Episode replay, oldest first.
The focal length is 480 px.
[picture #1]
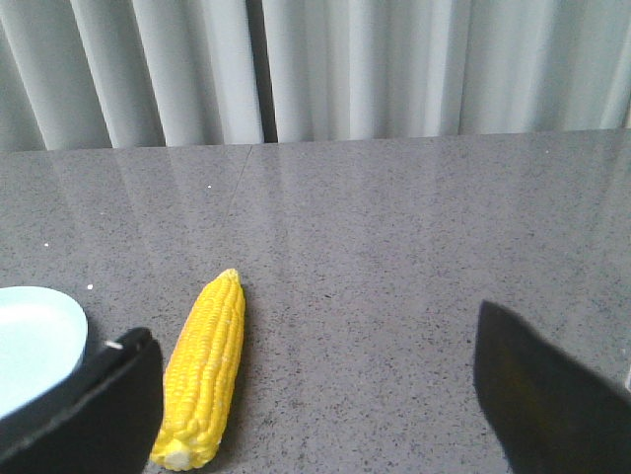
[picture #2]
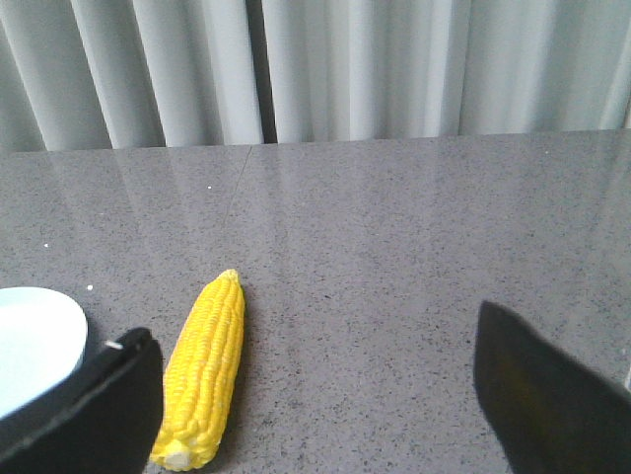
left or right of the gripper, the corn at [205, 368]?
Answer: Left
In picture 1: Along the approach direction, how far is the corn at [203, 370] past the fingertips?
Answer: 16.5cm
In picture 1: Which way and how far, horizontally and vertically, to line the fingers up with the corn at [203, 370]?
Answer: Left 7.5cm, down 12.9cm
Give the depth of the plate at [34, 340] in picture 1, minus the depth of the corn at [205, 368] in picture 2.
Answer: 9.2cm
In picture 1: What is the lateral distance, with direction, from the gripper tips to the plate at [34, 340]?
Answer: Left 23.8cm
